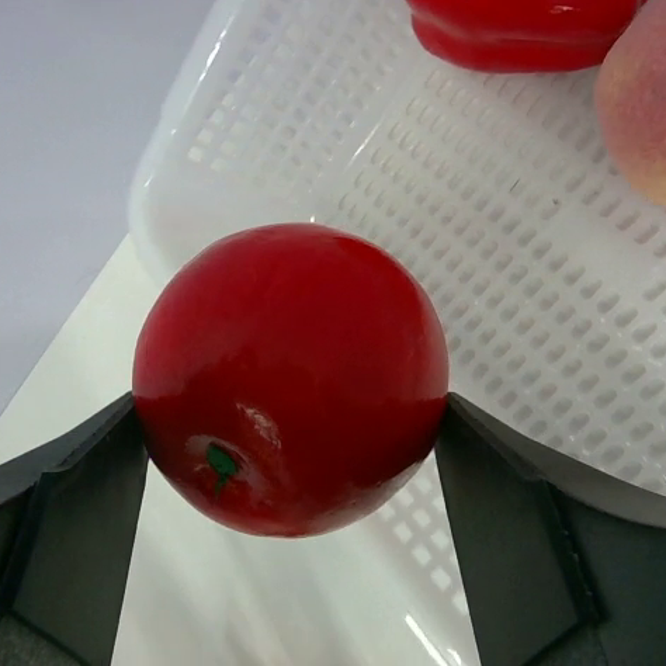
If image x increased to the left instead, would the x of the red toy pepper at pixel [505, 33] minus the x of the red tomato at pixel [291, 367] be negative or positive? negative
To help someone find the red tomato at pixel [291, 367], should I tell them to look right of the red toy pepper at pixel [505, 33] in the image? no
